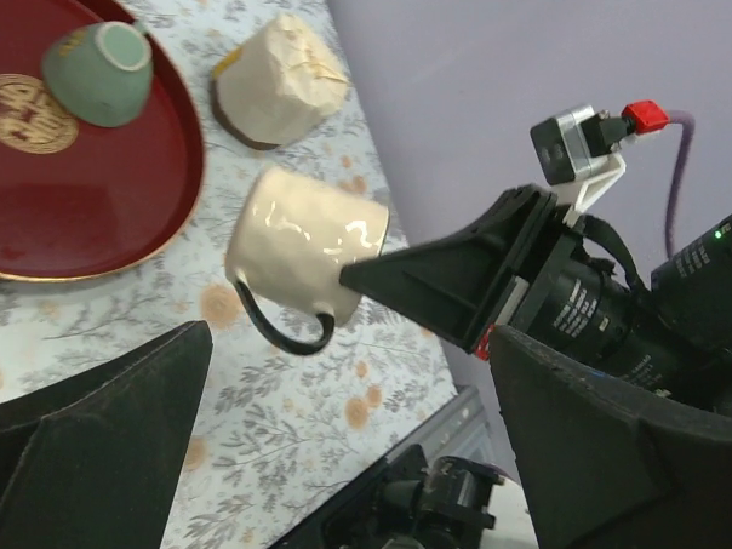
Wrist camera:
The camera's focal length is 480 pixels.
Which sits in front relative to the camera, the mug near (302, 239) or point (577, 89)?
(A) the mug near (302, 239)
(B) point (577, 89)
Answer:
(A) the mug near (302, 239)
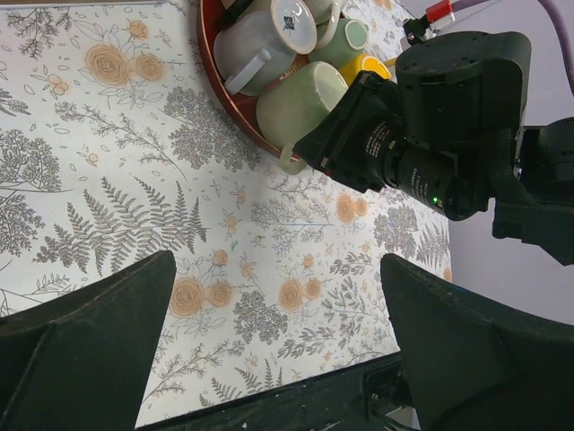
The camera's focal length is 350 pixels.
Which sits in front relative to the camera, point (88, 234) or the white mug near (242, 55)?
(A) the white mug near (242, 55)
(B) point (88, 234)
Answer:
(B) point (88, 234)
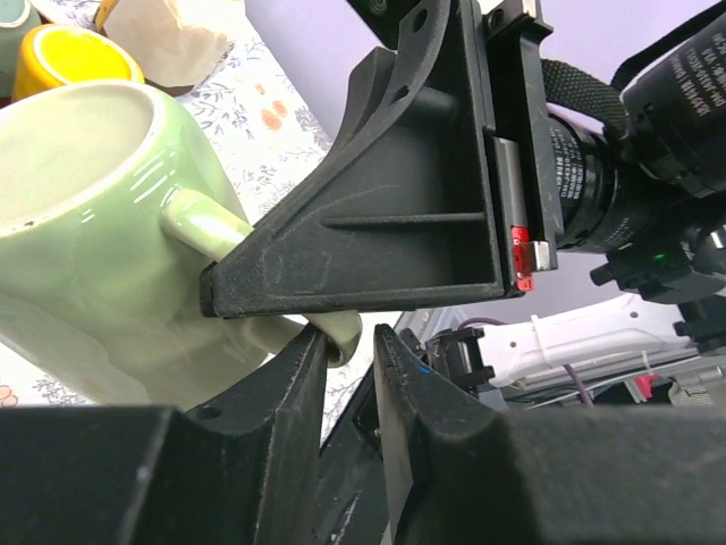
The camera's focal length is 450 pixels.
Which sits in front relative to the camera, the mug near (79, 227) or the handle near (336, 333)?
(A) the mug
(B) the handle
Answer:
(A) the mug
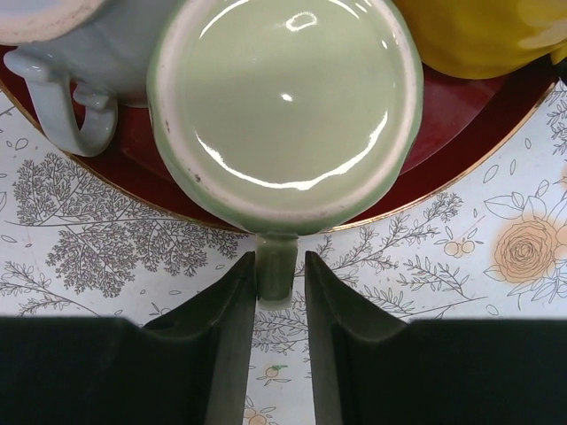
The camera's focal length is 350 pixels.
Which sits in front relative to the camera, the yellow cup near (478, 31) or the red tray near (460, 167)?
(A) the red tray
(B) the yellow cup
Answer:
(B) the yellow cup
